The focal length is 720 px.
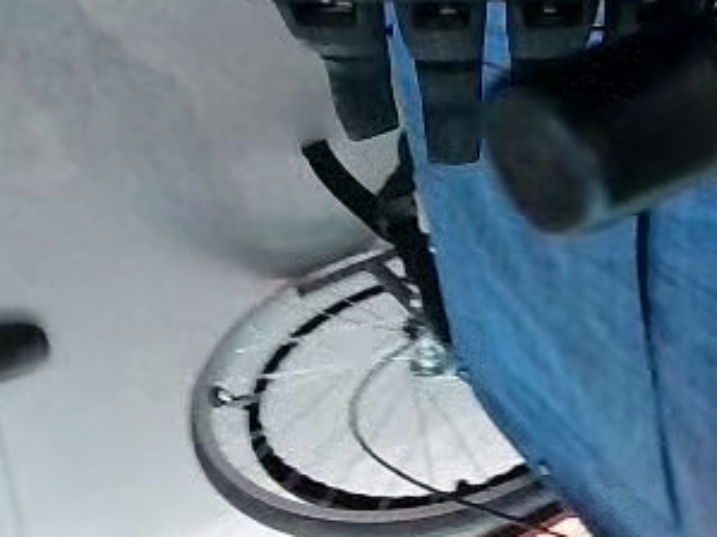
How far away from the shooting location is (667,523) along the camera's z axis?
1.331 ft

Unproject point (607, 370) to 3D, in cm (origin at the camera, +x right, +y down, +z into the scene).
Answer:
(14.3, 5.9, 40.2)

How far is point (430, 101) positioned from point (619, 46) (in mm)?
38

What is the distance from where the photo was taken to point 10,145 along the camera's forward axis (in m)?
0.81

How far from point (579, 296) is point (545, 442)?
6.77 inches

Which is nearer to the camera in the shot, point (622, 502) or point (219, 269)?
point (622, 502)

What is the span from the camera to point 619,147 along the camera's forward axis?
0.12 m

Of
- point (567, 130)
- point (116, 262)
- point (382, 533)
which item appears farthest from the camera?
point (116, 262)

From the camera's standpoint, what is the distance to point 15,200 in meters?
0.83

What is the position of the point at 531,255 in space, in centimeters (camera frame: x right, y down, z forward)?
(10.4, -0.9, 42.8)

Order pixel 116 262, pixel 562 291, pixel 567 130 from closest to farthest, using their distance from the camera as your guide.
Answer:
1. pixel 567 130
2. pixel 562 291
3. pixel 116 262

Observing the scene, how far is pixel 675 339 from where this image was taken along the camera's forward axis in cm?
32.4

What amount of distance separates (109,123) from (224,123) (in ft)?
0.39

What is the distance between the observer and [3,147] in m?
0.81

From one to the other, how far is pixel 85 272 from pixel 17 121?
179 mm

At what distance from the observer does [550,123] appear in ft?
0.42

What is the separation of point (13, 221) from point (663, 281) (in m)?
0.71

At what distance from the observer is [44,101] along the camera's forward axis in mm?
806

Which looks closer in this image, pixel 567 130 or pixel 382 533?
pixel 567 130

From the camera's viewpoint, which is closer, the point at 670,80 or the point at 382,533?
the point at 670,80

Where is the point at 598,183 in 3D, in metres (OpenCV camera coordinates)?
(0.044, -0.016, 0.127)

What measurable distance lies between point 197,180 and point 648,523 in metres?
0.66

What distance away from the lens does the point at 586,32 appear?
125mm
